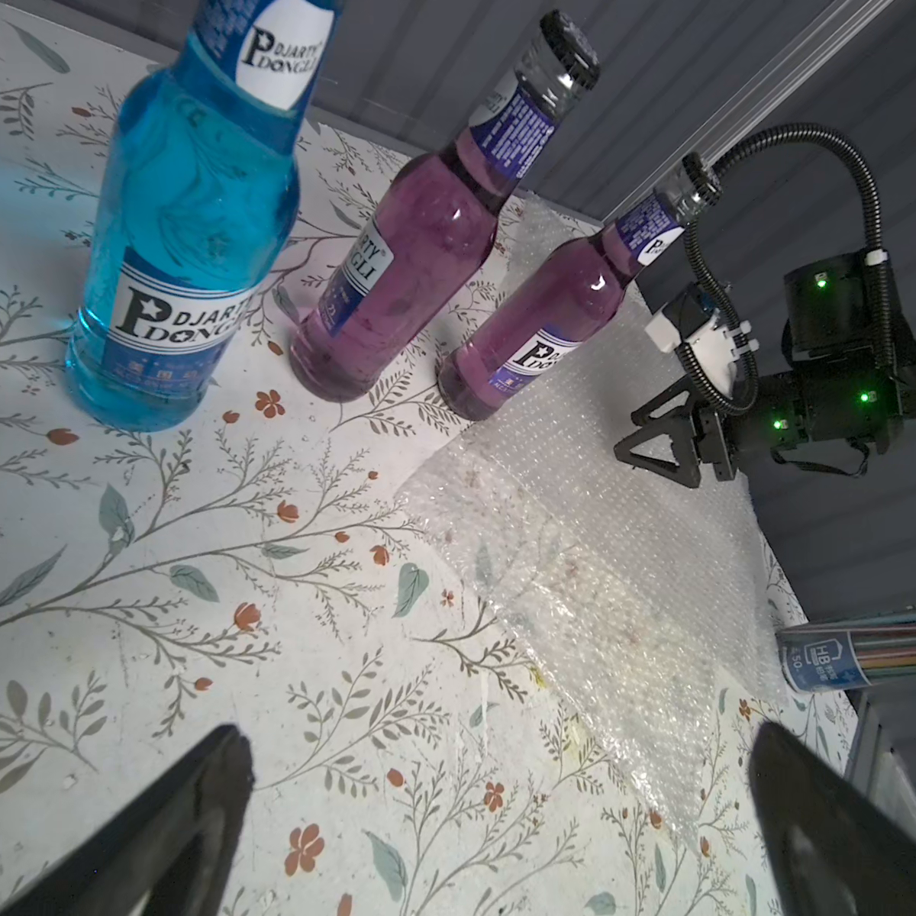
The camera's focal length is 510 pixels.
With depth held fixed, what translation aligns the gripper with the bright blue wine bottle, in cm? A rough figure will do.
Left by 9 cm, up by 8 cm.
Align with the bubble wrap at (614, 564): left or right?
Right.
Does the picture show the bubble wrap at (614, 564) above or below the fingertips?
Above.
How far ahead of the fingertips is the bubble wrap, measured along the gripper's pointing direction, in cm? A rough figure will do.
29 cm.
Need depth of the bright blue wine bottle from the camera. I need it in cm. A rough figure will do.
15 cm.
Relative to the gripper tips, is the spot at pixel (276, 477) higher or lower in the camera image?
Higher.
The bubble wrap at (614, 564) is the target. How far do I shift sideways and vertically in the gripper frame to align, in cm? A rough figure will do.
Right by 10 cm, down by 18 cm.
